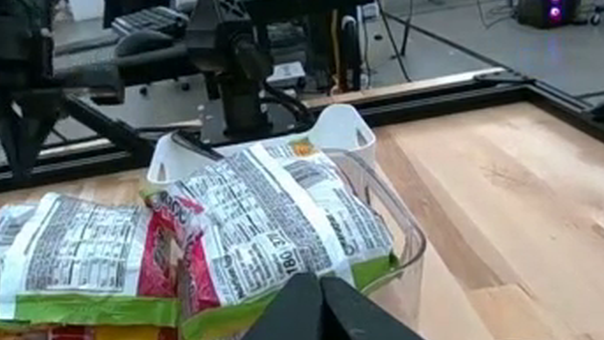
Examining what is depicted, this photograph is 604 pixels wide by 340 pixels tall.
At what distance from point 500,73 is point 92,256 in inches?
27.78

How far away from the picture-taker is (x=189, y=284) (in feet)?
0.847

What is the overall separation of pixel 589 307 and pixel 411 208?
0.189 m

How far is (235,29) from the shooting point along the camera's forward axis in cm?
67.7

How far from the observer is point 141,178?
70.7 centimetres

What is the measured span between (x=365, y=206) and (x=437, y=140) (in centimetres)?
42.8

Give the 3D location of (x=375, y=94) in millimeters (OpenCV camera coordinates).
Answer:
(105, -108, 839)

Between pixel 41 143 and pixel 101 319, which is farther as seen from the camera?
pixel 41 143

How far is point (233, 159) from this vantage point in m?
0.333

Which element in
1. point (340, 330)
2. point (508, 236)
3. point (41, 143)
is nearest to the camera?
point (340, 330)

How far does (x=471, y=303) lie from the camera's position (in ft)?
1.308

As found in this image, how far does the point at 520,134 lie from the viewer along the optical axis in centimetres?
67.1

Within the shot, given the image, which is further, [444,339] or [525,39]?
[525,39]

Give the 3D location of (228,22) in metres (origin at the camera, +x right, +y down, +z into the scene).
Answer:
(-0.086, -0.169, 0.664)

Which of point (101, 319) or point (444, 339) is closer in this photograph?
point (101, 319)

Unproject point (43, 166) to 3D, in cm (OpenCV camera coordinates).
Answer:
(-35.5, -0.5, 76.4)

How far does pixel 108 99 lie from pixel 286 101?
28.3cm

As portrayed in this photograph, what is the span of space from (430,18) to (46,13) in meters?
5.509

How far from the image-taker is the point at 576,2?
5.011 metres

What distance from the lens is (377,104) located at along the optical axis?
0.802 m

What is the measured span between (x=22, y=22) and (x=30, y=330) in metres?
0.306

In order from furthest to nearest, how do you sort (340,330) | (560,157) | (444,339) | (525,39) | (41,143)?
(525,39), (560,157), (41,143), (444,339), (340,330)

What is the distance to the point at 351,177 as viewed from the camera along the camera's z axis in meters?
0.316
